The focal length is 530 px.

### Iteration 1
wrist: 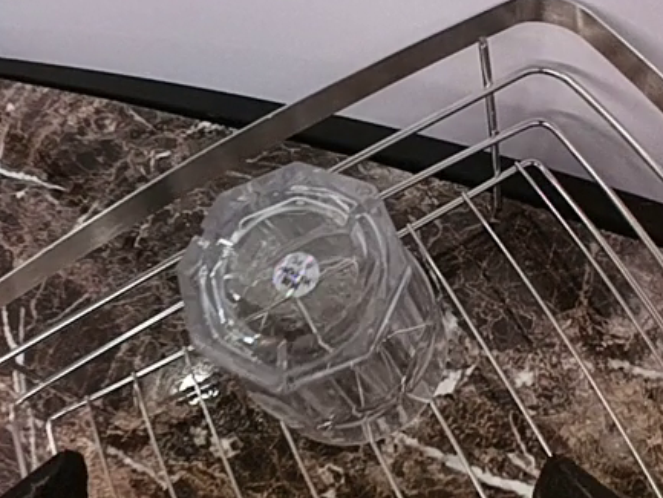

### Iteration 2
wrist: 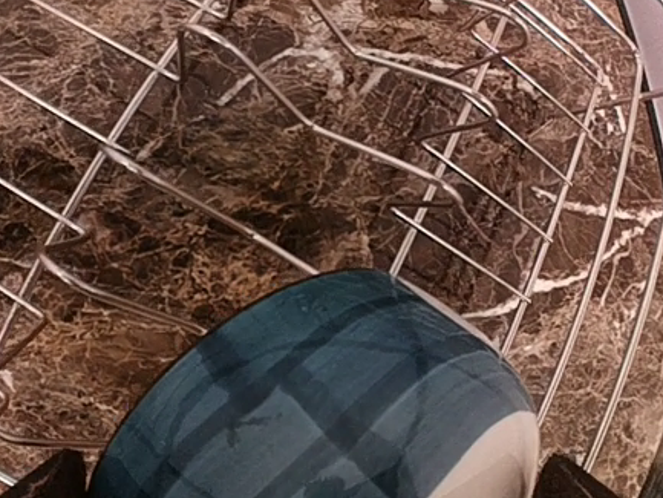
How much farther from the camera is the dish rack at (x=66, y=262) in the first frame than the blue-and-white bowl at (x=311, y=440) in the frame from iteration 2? 109 mm.
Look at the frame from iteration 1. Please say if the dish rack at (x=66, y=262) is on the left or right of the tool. Left.
